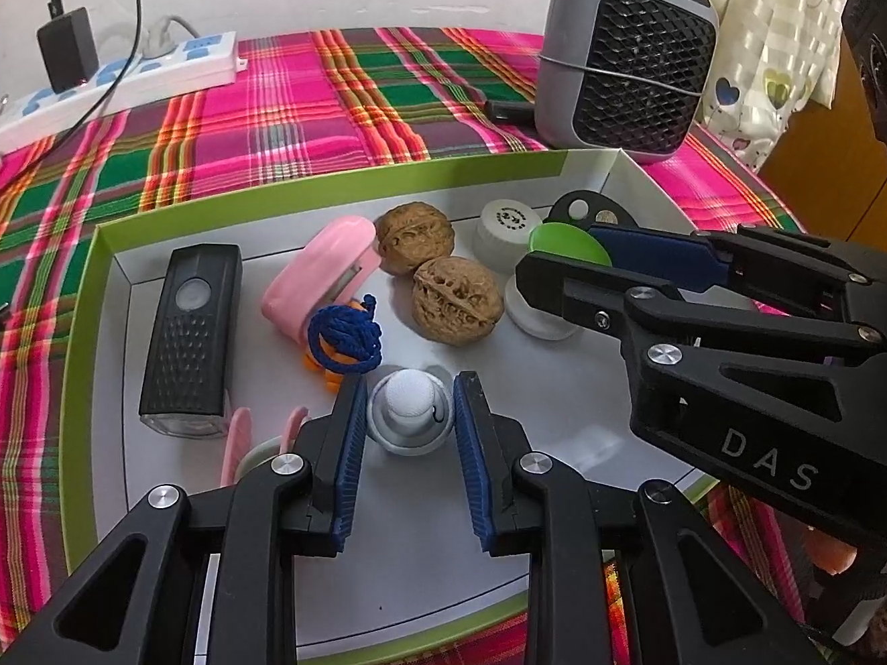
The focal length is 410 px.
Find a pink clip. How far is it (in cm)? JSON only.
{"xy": [320, 280], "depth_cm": 12.8}
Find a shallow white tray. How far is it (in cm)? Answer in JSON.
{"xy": [247, 199], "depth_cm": 13.7}
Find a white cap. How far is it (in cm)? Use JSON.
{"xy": [506, 225], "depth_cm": 15.8}
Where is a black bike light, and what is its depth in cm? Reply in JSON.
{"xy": [190, 331], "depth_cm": 11.1}
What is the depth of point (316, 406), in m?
0.123
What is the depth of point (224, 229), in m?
0.141
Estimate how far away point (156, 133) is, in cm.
22.3
